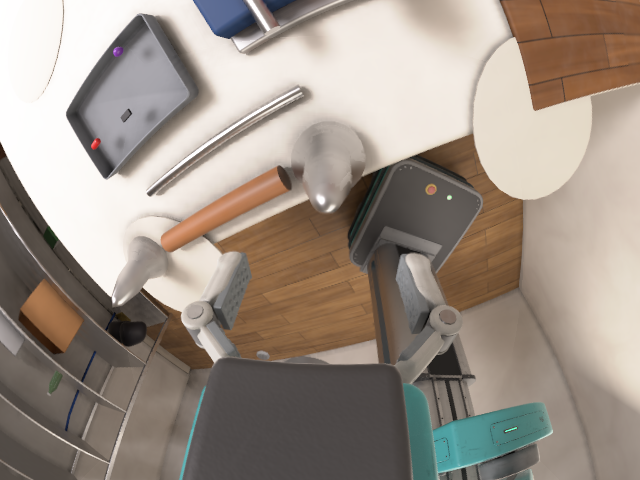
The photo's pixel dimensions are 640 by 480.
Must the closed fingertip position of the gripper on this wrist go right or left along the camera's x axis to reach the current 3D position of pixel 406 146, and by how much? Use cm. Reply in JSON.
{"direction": "right", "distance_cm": 10.9}

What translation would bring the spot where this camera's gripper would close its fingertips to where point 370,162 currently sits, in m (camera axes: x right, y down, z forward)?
(0.064, -0.112, 0.202)

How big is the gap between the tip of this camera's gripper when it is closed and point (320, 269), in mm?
1507

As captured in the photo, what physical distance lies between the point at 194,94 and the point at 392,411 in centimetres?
34.6

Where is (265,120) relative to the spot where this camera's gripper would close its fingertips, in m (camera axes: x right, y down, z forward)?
(-0.069, -0.160, 0.174)

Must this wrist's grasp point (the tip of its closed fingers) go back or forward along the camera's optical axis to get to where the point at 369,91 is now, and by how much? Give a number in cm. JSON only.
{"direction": "forward", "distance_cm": 14.8}

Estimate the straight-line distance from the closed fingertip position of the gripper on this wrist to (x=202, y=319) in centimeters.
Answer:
5.9

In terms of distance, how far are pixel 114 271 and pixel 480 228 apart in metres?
1.730

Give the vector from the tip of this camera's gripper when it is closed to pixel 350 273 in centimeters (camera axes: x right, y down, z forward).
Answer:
(19.2, 20.0, 150.7)

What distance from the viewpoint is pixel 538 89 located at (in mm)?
220

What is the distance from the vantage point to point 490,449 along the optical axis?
0.264 meters

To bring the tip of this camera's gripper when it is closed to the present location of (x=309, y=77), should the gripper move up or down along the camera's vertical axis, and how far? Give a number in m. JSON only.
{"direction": "up", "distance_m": 0.201}

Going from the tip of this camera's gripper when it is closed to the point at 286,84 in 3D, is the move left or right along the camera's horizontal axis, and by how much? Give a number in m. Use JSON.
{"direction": "left", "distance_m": 0.041}

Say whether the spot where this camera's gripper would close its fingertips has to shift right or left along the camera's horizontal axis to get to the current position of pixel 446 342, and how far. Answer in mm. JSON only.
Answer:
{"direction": "right", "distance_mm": 44}

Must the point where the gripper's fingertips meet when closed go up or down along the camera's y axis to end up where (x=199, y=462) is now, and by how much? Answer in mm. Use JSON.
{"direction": "down", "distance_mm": 18}

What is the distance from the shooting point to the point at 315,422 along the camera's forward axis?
0.029 m

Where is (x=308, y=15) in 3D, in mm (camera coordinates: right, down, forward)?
(-12, -243, 207)

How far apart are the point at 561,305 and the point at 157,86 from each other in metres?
1.892

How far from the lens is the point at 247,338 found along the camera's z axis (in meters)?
2.156

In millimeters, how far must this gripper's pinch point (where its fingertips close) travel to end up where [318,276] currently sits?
1549
